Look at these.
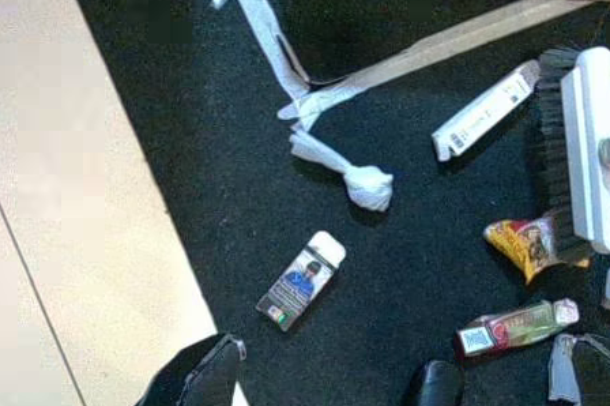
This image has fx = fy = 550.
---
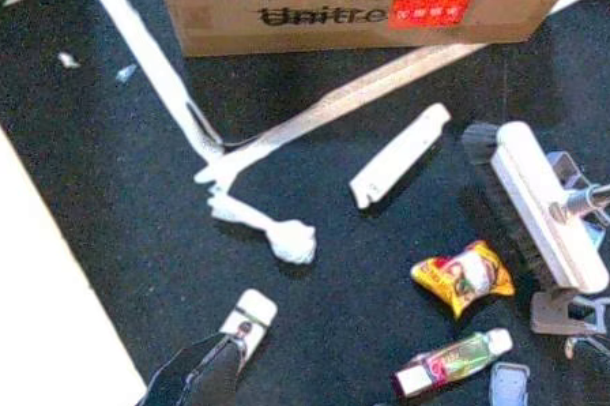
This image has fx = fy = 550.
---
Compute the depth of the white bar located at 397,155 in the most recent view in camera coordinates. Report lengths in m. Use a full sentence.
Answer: Seen from the camera, the white bar located at 397,155 in the most recent view lies at a depth of 0.695m.
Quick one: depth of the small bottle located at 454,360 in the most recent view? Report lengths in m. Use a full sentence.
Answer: The small bottle located at 454,360 in the most recent view lies at roughly 0.688m from the camera.
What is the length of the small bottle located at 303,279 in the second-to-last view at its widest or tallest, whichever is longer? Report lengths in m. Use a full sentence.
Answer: The true length of the small bottle located at 303,279 in the second-to-last view, not its pixel size, is 0.125m.
